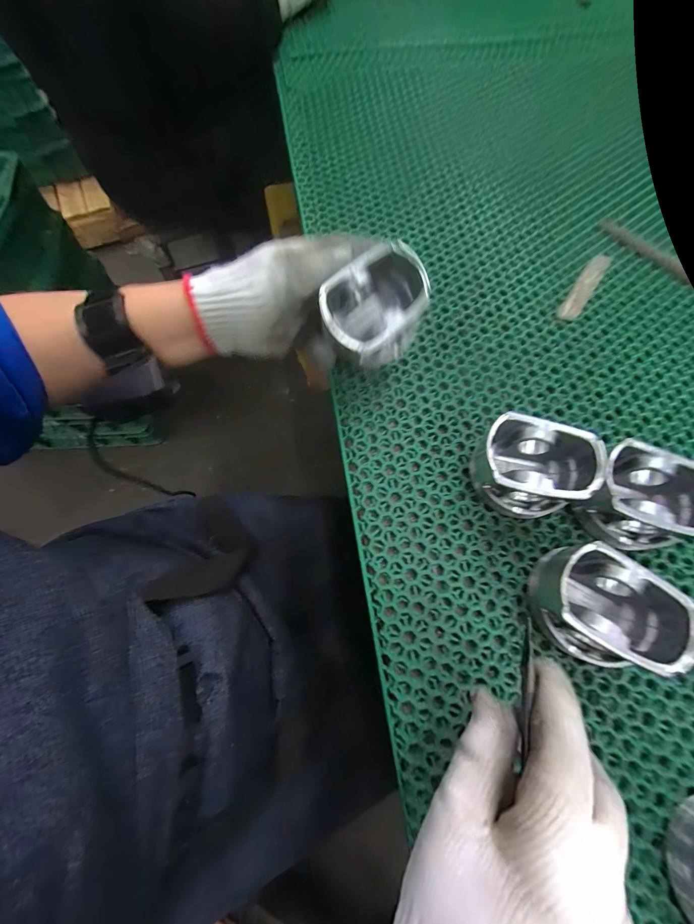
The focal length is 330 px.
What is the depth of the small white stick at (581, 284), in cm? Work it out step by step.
Endpoints: (605, 255), (563, 320)
True span ≈ 7.9 cm
Span in the image = √((605 − 563)² + (320 − 255)²) = 77 px
Distance = focal length × true span / span in the image = 330 × 7.9 / 77 = 33.9 cm
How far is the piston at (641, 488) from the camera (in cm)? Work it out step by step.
Endpoints: (573, 507), (693, 507)
True span ≈ 8.7 cm
Span in the image = 693 − 573 = 120 px
Distance = focal length × true span / span in the image = 330 × 8.7 / 120 = 23.9 cm
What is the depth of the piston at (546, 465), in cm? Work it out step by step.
Endpoints: (469, 465), (606, 465)
True span ≈ 10.3 cm
Span in the image = 606 − 469 = 137 px
Distance = focal length × true span / span in the image = 330 × 10.3 / 137 = 24.8 cm
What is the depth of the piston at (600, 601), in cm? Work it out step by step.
Endpoints: (528, 578), (693, 667)
True span ≈ 12.4 cm
Span in the image = √((693 − 528)² + (667 − 578)²) = 187 px
Distance = focal length × true span / span in the image = 330 × 12.4 / 187 = 21.9 cm
